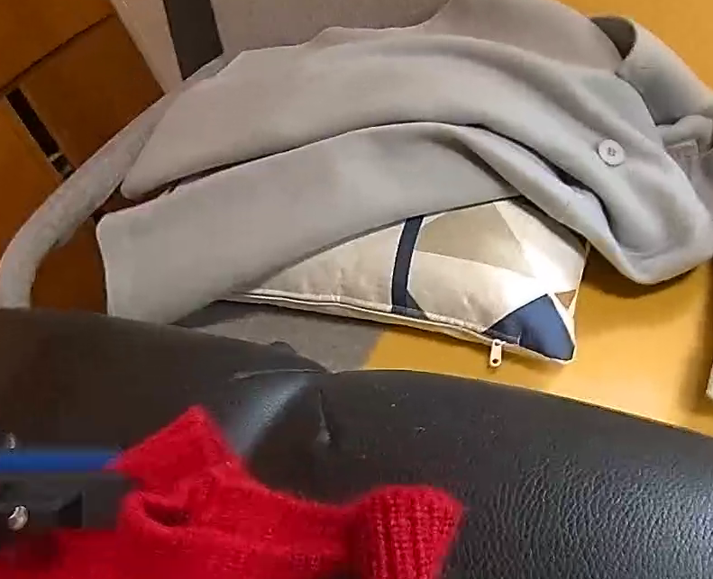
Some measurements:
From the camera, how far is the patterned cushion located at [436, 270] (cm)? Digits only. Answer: 40
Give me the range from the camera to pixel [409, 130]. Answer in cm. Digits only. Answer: 42
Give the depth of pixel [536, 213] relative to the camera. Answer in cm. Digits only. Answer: 41
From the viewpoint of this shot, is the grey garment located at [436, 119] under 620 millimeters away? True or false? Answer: True.
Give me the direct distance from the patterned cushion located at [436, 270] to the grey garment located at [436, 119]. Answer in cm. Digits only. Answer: 12
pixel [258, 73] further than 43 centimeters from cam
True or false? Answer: True.
